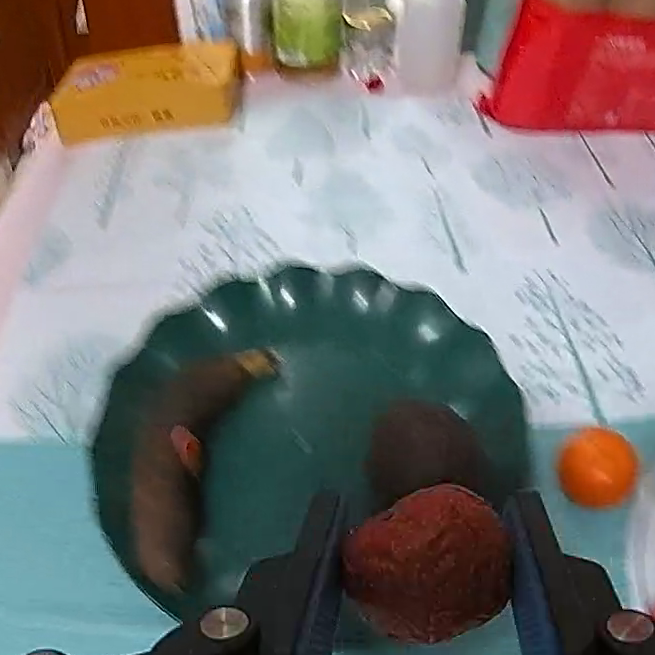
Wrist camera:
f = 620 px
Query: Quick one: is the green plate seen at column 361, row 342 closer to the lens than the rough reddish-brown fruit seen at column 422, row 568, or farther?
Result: Farther.
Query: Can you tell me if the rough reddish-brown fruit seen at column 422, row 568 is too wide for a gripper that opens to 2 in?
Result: No.
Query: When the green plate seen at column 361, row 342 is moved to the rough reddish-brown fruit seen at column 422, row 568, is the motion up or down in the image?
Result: Down.
